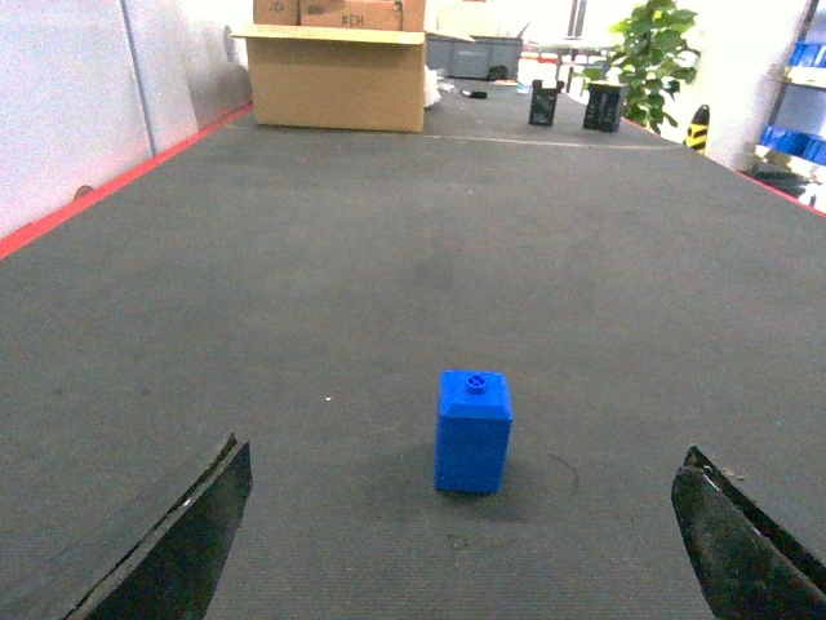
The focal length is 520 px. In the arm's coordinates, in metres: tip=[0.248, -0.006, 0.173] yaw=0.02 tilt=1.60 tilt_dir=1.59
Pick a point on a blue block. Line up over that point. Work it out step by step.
Blue block: at (474, 420)
Spot straight below the gripper: below the picture
Error right in the picture: about 0.024 m
Error up in the picture: about 0.172 m
Picture right, in the arm's axes = (cos(yaw), sin(yaw)) = (cos(0.02), sin(0.02)) = (1.000, 0.020)
Picture up, in the arm's axes = (-sin(yaw), cos(yaw)) = (-0.020, 1.000)
Move = error right * picture right + error up * picture up = 0.024 * (1.000, 0.020) + 0.172 * (-0.020, 1.000) = (0.021, 0.172) m
Target = tip + move = (0.248, -0.006) + (0.021, 0.172) = (0.269, 0.166) m
Distance to move = sqrt(0.021^2 + 0.172^2) = 0.173 m
Lined up to begin with (within 0.02 m)? 0.173 >= 0.02, so no
